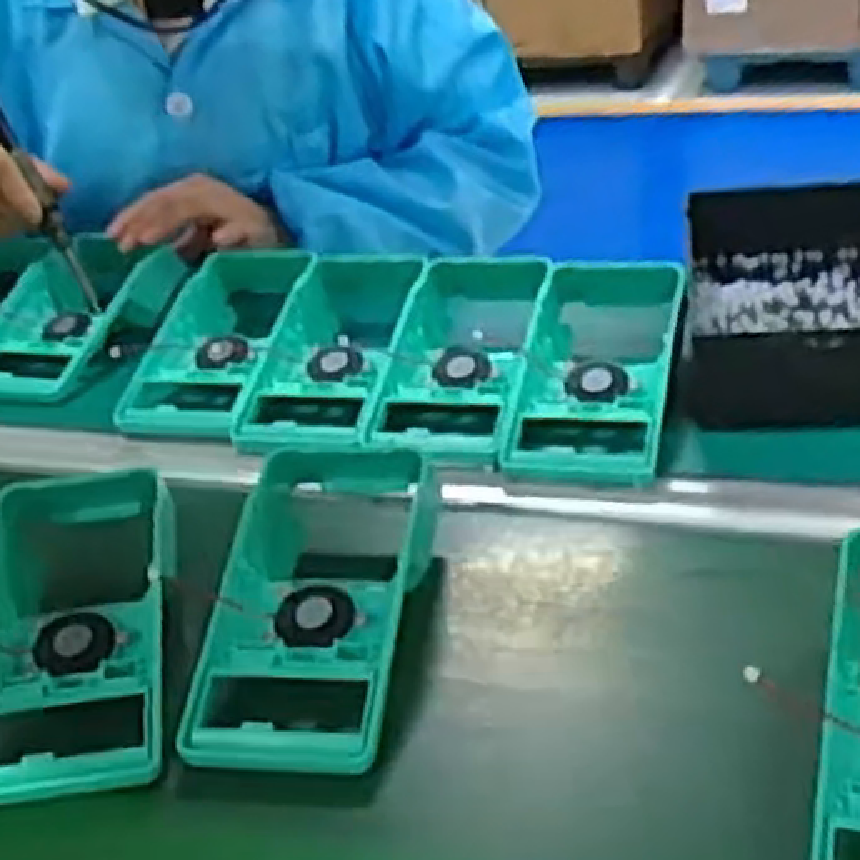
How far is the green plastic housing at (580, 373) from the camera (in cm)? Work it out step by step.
Endpoints: (612, 262), (574, 482)
True size ≈ 12.3 cm
Size in pixels = √((612 − 574)² + (482 − 262)²) = 223 px
Focal length ≈ 1330 px
Distance from the camera = focal length × true size / size in pixels = 1330 × 12.3 / 223 = 73.4 cm
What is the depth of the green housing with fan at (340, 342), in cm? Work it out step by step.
Endpoints: (235, 445), (424, 261)
True size ≈ 15.9 cm
Size in pixels = √((424 − 235)² + (445 − 261)²) = 264 px
Distance from the camera = focal length × true size / size in pixels = 1330 × 15.9 / 264 = 80.1 cm
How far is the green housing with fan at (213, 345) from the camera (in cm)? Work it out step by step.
Endpoints: (259, 251), (166, 438)
True size ≈ 13.0 cm
Size in pixels = √((259 − 166)² + (438 − 251)²) = 209 px
Distance from the camera = focal length × true size / size in pixels = 1330 × 13.0 / 209 = 82.7 cm
